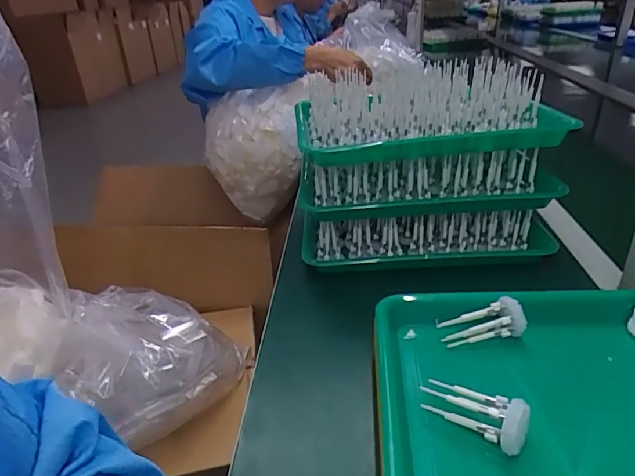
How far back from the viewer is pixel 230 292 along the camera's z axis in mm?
923

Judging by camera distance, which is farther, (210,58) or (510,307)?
(210,58)

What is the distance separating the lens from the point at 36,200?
0.599 meters

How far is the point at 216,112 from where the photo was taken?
1.074 m

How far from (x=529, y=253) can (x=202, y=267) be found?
606mm

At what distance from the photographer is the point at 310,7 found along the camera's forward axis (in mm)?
2323

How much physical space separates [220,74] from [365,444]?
81.6 cm

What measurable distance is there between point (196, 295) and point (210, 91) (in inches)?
17.79

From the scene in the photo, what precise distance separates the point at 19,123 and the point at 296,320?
16.34 inches

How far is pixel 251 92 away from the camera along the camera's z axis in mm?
1008

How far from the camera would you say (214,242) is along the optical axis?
903 mm

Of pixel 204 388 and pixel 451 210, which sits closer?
pixel 451 210

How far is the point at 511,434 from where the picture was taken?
0.318 metres

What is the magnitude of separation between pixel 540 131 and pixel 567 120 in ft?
0.115

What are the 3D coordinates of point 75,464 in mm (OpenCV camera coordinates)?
(-166, 156, 318)

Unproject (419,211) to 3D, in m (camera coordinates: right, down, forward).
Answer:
(0.129, -0.034, 0.584)

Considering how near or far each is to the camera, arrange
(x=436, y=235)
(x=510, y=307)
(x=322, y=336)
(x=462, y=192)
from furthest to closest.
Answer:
(x=436, y=235)
(x=462, y=192)
(x=322, y=336)
(x=510, y=307)

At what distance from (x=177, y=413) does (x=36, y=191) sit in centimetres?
35.1

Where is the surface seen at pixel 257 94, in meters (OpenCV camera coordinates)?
(-0.130, -0.311, 1.002)

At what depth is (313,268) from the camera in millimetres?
607

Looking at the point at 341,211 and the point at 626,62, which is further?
the point at 626,62

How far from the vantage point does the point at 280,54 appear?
93.0 centimetres

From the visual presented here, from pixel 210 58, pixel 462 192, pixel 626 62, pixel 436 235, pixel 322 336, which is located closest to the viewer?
pixel 322 336
